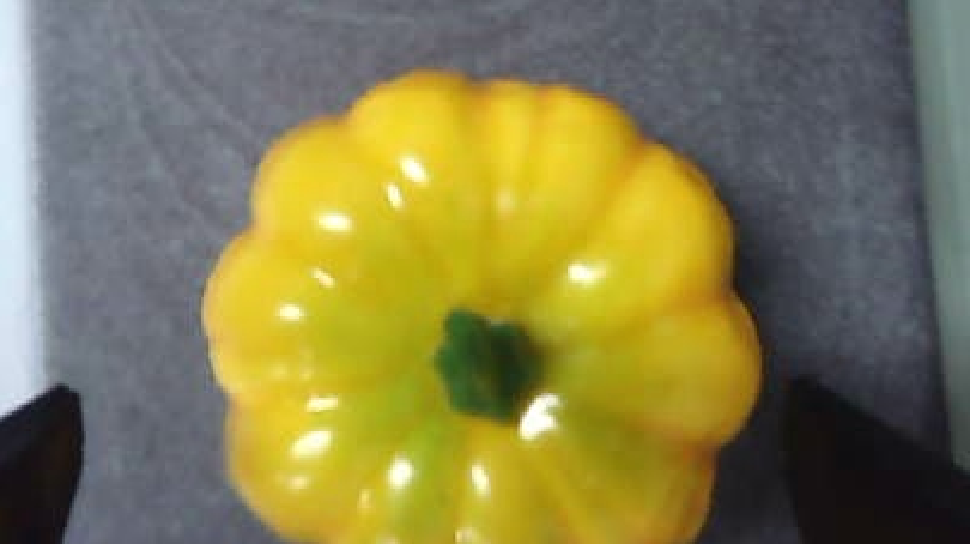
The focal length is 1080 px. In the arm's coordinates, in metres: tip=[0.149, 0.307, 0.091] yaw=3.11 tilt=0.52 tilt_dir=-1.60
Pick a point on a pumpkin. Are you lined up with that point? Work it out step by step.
Pumpkin: at (485, 355)
Spot straight below the gripper: (440, 407)
Gap right in the image ≈ 0.006 m
Gap up in the image ≈ 0.007 m
Image right, in the arm's axes = (cos(yaw), sin(yaw)) = (cos(3.11), sin(3.11)) = (-1.000, 0.032)
Image up, in the arm's axes = (-sin(yaw), cos(yaw)) = (-0.032, -1.000)
Move = gap right * image right + gap up * image up = 0.006 * (-1.000, 0.032) + 0.007 * (-0.032, -1.000) = (-0.006, -0.007) m
Target = tip + move = (0.149, 0.307) + (-0.006, -0.007) = (0.143, 0.300) m
Distance to move = sqrt((-0.006)^2 + (-0.007)^2) = 0.009 m
Lined up (within 0.02 m)? 0.009 < 0.02, so yes
